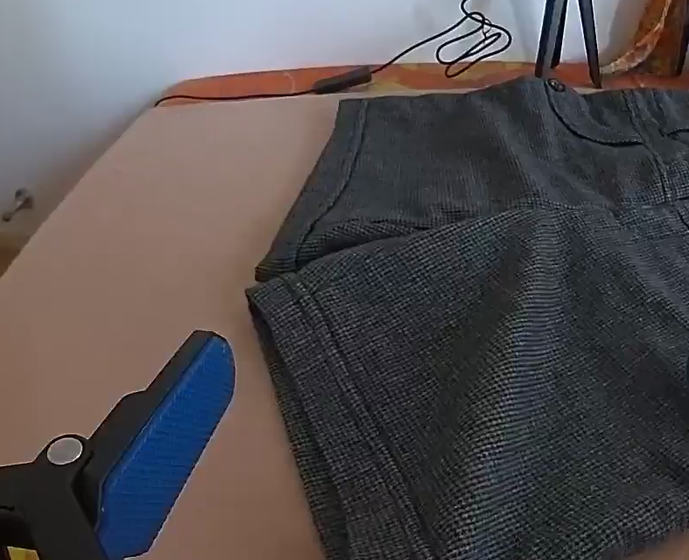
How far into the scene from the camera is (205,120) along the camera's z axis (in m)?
0.574

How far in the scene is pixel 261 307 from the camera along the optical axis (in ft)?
1.018

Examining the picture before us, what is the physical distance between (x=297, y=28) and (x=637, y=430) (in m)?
0.575

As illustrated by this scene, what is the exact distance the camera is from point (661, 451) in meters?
0.212

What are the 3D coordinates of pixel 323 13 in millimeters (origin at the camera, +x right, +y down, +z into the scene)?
(-35, -313, 590)

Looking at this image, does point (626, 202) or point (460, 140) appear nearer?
point (626, 202)

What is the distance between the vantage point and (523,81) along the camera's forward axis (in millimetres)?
457

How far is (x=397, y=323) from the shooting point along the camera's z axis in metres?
0.302

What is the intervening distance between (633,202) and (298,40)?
45.7 cm

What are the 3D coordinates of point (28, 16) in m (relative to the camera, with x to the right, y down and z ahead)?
(-0.493, -0.347, 0.631)

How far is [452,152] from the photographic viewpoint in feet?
1.373

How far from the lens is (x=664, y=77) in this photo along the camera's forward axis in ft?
1.748

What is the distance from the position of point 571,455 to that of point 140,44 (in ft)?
2.260

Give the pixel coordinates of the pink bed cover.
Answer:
(139,226)

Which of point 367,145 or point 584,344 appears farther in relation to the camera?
point 367,145

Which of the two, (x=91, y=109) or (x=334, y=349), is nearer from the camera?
(x=334, y=349)

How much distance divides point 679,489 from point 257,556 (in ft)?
0.619

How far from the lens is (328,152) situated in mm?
461
